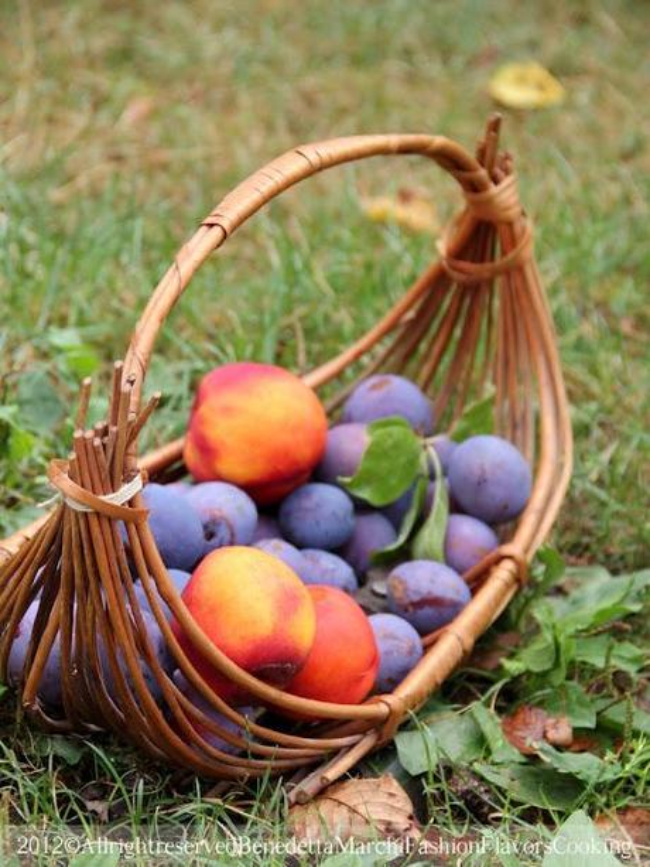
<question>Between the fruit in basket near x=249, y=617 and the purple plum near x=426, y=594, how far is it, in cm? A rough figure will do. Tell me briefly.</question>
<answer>approx 14 cm</answer>
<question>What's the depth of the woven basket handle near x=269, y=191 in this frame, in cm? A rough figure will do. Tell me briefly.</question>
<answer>Depth: 88 cm.</answer>
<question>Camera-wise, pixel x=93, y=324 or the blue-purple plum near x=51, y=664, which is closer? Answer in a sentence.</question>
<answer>The blue-purple plum near x=51, y=664 is nearer the lens.</answer>
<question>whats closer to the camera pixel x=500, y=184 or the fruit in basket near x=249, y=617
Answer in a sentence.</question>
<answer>The fruit in basket near x=249, y=617 is closer.</answer>
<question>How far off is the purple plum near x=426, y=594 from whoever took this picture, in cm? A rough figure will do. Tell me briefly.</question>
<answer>Close to 96 cm.</answer>
